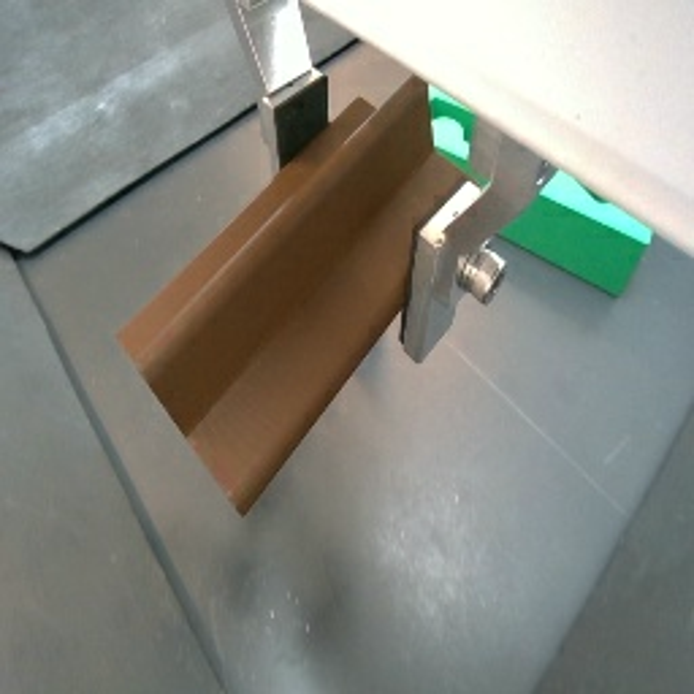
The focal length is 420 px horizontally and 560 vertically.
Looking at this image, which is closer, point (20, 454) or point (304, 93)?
point (304, 93)

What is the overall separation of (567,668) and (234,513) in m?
0.220

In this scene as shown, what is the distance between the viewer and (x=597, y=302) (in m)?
0.370

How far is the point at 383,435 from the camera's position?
324 millimetres

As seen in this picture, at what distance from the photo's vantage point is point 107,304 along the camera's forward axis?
1.291 ft

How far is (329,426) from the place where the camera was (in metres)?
0.328

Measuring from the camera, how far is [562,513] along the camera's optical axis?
0.290 m

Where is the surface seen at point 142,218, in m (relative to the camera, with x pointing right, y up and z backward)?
(-0.208, 0.102, -0.445)

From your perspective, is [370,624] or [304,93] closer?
[304,93]

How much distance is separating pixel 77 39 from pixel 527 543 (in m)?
0.548

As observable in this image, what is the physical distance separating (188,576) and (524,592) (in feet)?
0.727

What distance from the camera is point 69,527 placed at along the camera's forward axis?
0.858ft

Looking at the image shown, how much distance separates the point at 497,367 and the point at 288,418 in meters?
0.268

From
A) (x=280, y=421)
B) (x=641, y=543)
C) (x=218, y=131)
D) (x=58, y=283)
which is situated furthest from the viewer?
(x=218, y=131)

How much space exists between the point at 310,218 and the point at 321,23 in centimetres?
52.5

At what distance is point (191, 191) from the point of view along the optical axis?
461 millimetres

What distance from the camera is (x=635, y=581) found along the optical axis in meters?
0.250

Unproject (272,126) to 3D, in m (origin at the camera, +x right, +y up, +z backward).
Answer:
(-0.021, 0.053, -0.134)

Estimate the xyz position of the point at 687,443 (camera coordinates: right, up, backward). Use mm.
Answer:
(246, -51, -296)

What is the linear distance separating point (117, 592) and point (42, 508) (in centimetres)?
6.4

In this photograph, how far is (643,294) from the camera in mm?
372

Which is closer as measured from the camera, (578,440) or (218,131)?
(578,440)

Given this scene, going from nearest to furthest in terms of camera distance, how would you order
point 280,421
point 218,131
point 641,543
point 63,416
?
point 280,421, point 641,543, point 63,416, point 218,131
